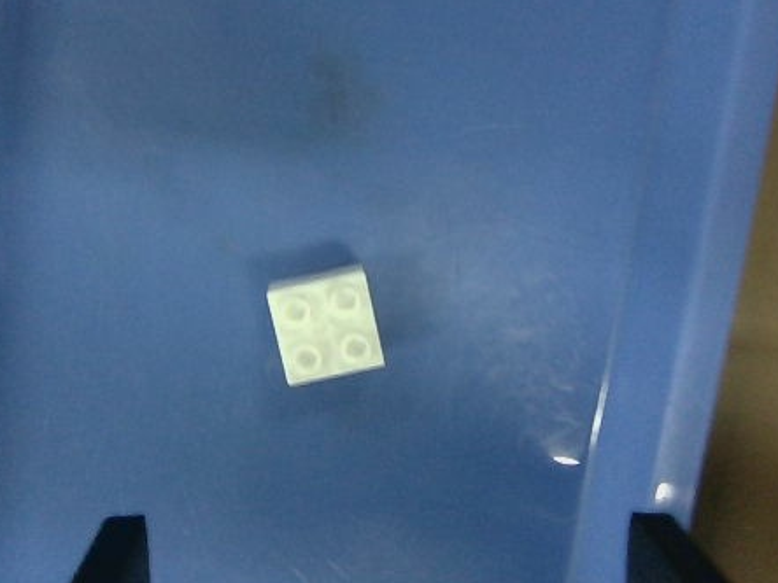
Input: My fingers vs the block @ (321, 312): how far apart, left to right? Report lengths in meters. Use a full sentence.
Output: Lining my fingers up with the block @ (321, 312) takes a sideways move of 0.015 meters left.
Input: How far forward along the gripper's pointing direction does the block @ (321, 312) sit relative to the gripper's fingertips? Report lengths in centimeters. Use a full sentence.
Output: To be level with the block @ (321, 312), the gripper must still advance 9.8 centimeters.
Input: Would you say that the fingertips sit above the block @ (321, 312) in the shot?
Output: No.
